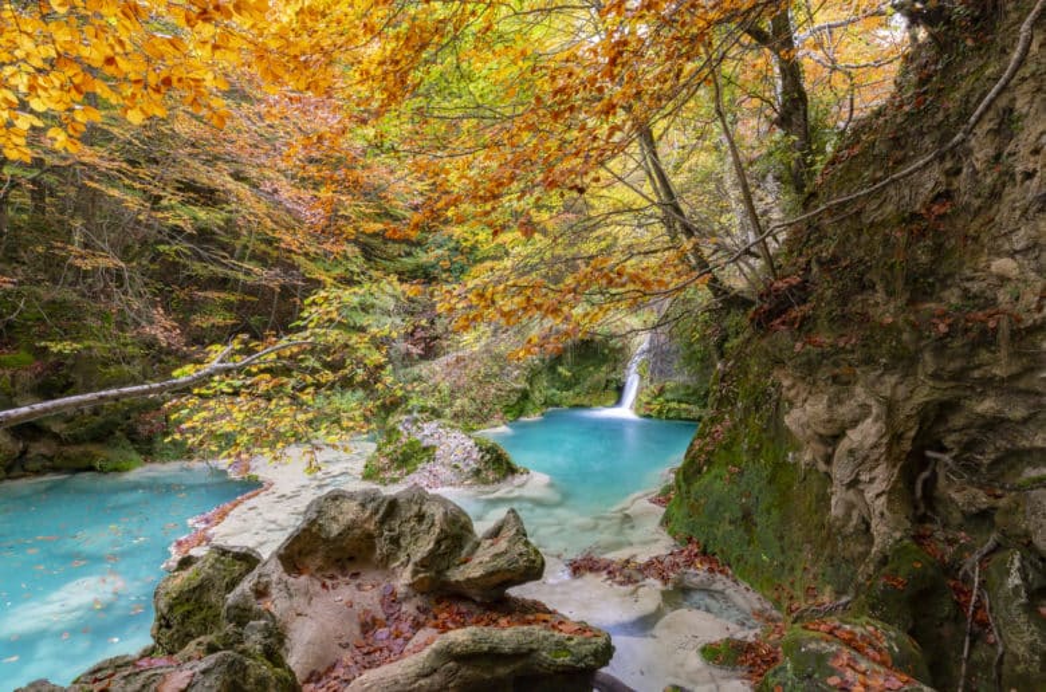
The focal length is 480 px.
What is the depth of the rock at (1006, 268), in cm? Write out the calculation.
Endpoints: (989, 268), (1020, 268)
Real span ≈ 19.7 cm
Span in pixels = 1020 - 989 = 31 px
Depth = focal length · real span / span in pixels = 480 · 19.7 / 31 = 305.0 cm
